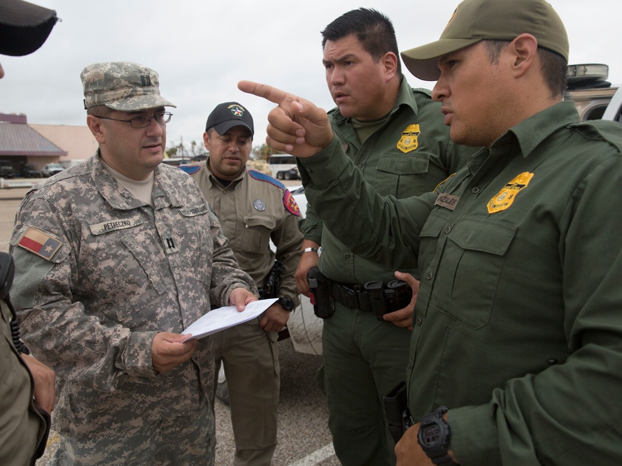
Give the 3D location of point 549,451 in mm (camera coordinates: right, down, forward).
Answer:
(494, 453, 925)

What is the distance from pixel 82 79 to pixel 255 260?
4.83ft

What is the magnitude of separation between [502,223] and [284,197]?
210 cm

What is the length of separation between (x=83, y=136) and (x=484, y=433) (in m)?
63.1

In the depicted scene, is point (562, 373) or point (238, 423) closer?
point (562, 373)

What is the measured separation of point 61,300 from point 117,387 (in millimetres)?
423

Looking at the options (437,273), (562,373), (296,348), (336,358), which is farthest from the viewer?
(296,348)

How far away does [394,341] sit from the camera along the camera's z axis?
2.06 m

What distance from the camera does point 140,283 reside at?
5.91 feet

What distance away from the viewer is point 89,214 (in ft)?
5.75

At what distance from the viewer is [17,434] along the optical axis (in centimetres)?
110

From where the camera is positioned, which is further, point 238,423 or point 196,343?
point 238,423

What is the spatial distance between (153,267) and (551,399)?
147cm

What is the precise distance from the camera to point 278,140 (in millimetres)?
1458

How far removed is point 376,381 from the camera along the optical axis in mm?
2169

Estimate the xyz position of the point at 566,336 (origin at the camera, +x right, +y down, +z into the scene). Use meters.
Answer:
(0.59, 0.24, 1.03)

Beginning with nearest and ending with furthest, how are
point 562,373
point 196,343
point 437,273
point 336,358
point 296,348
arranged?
point 562,373 → point 437,273 → point 196,343 → point 336,358 → point 296,348

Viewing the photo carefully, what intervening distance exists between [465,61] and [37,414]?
5.04 ft

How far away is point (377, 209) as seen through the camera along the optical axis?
1704 mm

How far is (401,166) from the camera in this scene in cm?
215

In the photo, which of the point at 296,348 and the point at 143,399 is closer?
the point at 143,399

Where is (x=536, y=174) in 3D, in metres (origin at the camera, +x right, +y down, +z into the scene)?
(0.58, -0.15, 1.14)

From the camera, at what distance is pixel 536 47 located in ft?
3.98
